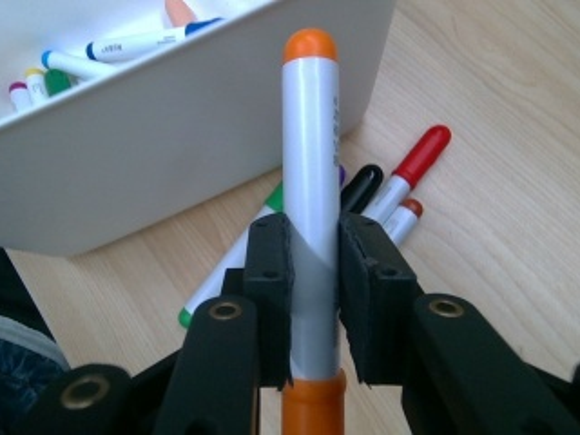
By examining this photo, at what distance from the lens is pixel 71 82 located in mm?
284

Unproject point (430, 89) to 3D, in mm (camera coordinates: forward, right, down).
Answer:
(272, 96, -88)

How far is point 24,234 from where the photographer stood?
194 millimetres

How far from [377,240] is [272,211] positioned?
15.9cm

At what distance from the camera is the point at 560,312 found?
0.229 metres

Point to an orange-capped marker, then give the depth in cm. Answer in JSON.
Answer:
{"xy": [310, 164], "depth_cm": 9.3}

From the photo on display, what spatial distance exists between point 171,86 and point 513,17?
266 millimetres

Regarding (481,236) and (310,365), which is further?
(481,236)

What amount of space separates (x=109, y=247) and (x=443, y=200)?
0.718 ft

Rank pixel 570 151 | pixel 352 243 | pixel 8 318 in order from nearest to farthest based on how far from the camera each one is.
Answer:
pixel 352 243, pixel 570 151, pixel 8 318

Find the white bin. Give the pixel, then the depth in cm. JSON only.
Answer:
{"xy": [167, 154], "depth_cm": 17.9}

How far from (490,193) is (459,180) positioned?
0.020 meters

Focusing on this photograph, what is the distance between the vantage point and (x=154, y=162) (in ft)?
0.589

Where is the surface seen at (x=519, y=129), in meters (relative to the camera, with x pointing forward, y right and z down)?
(0.259, 0.149, -0.057)

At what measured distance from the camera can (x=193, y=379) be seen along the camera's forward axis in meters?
0.054

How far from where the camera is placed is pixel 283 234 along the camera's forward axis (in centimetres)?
9.0

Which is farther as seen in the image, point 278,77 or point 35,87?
point 35,87

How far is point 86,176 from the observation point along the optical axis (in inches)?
6.57

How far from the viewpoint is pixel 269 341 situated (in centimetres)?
7.4
